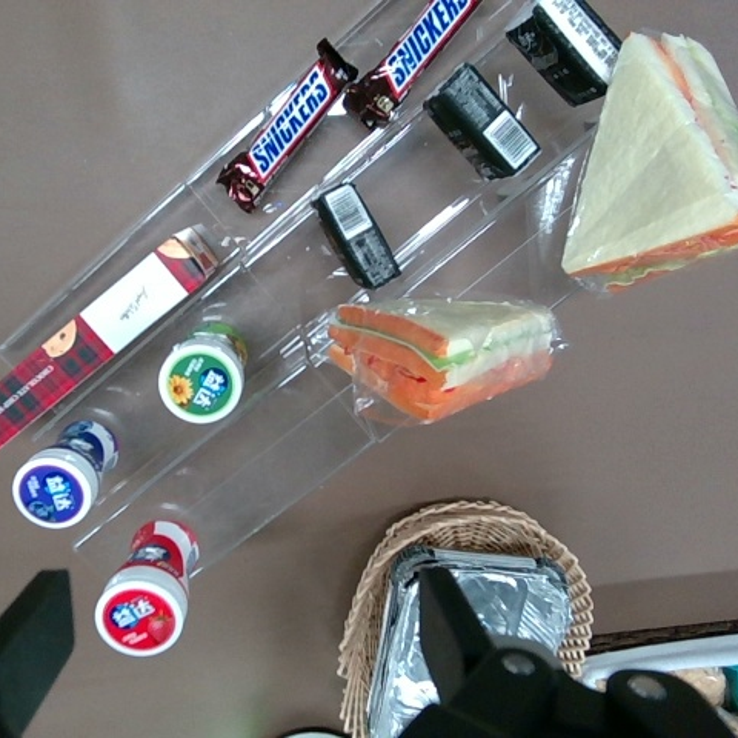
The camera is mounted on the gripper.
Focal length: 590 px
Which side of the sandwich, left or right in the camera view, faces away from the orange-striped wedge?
Right.
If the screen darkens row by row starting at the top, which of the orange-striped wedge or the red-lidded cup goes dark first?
The orange-striped wedge.
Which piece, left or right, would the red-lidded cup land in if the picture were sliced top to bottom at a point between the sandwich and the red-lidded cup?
Left.
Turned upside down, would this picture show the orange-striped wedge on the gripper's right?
No.
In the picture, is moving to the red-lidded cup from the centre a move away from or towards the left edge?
Towards.
